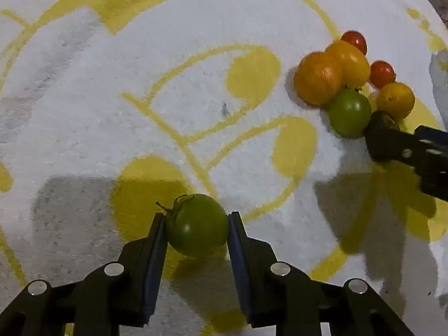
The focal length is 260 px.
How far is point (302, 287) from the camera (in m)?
0.07
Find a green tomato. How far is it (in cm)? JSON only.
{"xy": [197, 230], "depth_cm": 10.8}
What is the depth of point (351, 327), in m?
0.05
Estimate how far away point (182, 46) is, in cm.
18.1
